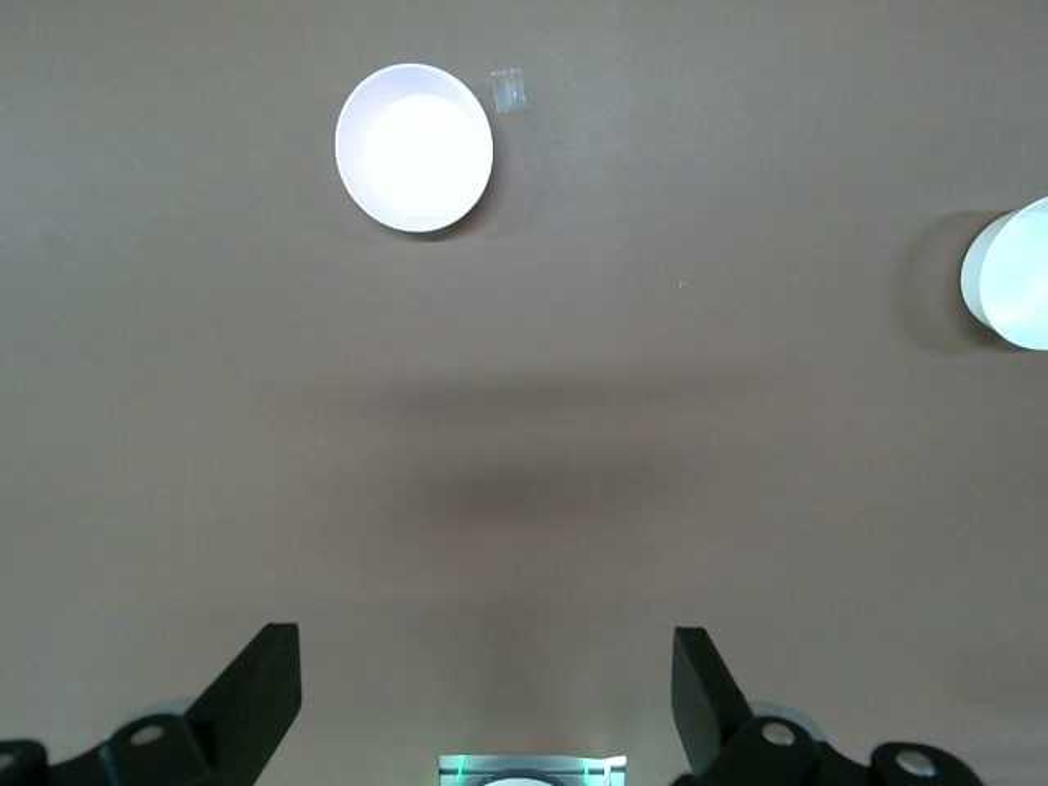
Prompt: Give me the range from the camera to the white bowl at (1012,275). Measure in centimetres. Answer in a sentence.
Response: The white bowl at (1012,275) is at a depth of 51.3 centimetres.

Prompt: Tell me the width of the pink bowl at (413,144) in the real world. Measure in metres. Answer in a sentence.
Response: The real-world width of the pink bowl at (413,144) is close to 0.125 metres.

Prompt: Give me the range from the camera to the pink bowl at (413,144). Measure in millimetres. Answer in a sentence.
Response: The pink bowl at (413,144) has a depth from the camera of 510 millimetres.

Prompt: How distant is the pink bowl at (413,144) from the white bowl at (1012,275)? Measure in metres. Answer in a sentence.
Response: The 3D distance between the white bowl at (1012,275) and the pink bowl at (413,144) comes to 0.499 metres.

